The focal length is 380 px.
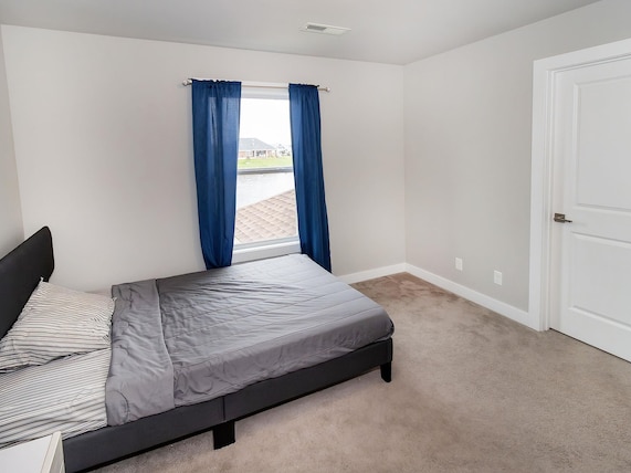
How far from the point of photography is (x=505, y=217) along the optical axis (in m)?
3.36

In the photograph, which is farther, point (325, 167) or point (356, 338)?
point (325, 167)

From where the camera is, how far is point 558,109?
113 inches

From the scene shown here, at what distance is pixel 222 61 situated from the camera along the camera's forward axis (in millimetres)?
3445

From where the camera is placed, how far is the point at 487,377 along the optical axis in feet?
8.43

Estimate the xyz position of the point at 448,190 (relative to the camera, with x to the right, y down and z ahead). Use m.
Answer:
(1.36, -0.47, 3.95)

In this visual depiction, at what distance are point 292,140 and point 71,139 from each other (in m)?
1.85

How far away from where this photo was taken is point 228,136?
345cm

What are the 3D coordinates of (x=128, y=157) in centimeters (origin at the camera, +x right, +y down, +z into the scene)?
(-156, -66, 322)

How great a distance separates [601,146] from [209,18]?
288 cm

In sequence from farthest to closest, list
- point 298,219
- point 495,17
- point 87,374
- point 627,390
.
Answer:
point 298,219 > point 495,17 > point 627,390 > point 87,374

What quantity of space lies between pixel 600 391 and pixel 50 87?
4337 millimetres

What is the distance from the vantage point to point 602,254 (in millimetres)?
2757

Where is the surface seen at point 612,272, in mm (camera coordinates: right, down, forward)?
(2099, 254, 2712)

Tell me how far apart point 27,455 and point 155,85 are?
9.28 ft

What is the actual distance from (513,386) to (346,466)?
1269mm

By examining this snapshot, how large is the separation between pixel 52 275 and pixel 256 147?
2091 millimetres

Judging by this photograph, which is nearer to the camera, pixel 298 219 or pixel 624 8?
pixel 624 8

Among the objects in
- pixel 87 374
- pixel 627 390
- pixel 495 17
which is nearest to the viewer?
pixel 87 374

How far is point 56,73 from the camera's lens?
2.93 m

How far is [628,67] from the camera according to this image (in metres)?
2.45

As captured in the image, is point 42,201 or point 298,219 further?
point 298,219

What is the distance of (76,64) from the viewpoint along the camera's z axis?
2966 mm
